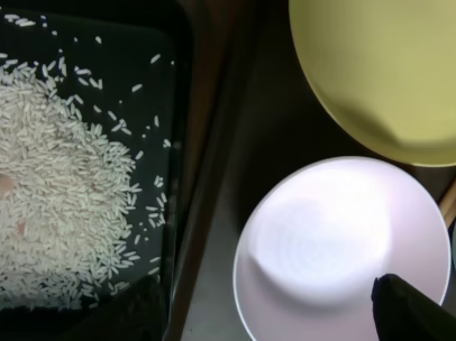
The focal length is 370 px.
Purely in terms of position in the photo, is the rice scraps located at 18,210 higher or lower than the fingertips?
Higher.

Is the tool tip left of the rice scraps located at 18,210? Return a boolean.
false

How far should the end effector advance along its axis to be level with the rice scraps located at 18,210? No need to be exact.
Approx. 4in.

